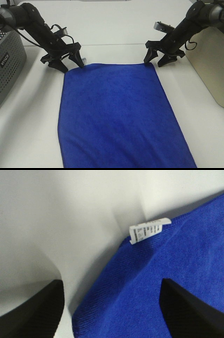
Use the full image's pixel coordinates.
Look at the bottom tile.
Taken left-right from the claw, the tag at (148, 229) is located 1.1 inches to the right.
Counting only the direction the gripper points, the tag at (148, 229) is ahead of the jaw tips by 0.6 inches.
